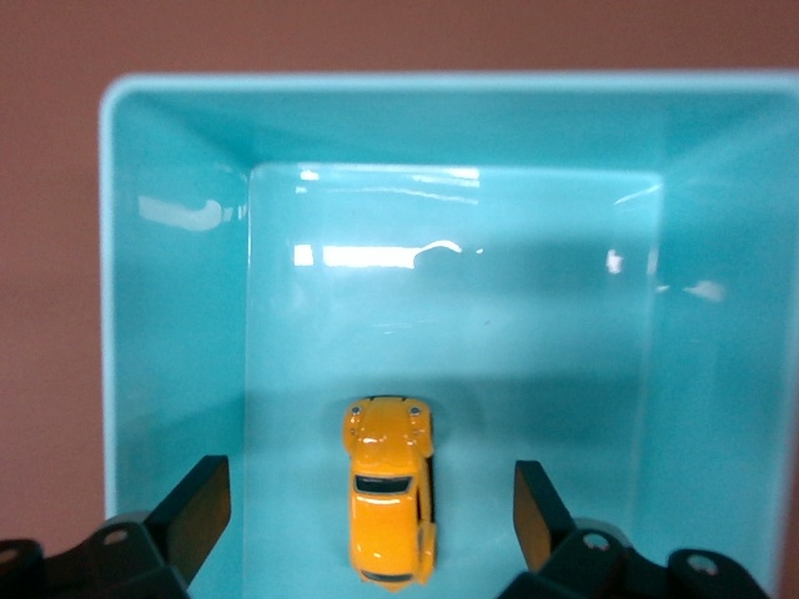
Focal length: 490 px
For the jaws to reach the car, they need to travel 0.004m right, 0.041m down and 0.066m forward.
